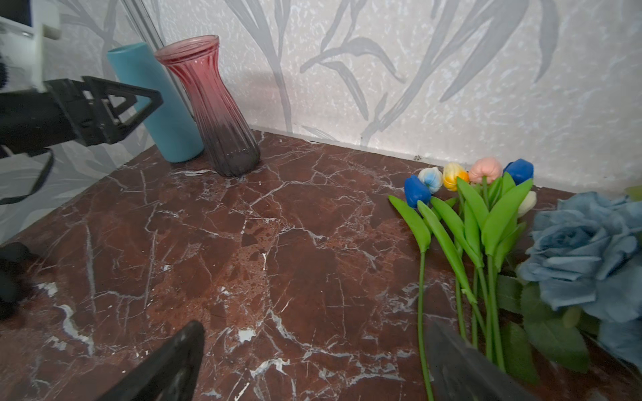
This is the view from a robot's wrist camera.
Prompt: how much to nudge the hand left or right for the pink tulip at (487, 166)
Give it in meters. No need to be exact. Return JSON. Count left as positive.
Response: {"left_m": -0.23}

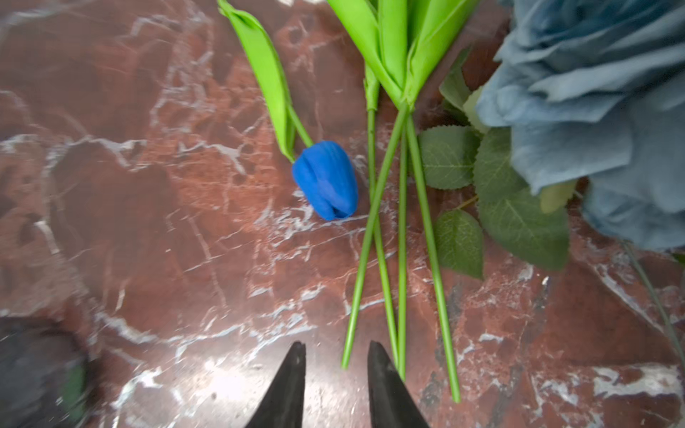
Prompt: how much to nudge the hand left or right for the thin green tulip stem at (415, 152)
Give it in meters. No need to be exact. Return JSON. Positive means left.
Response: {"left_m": -0.05}

